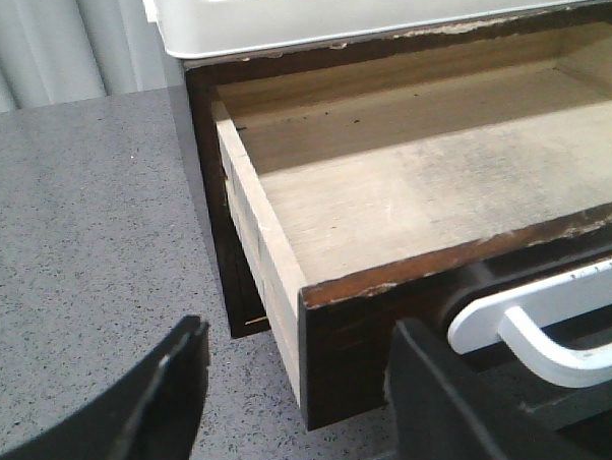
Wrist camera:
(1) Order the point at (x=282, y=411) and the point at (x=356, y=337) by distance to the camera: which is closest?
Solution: the point at (x=356, y=337)
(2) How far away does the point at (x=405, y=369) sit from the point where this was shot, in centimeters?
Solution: 10.3 cm
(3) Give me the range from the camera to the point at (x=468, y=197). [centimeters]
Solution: 31.3 cm
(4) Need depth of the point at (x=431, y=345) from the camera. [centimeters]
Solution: 9.9 cm
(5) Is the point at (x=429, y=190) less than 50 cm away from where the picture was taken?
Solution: yes
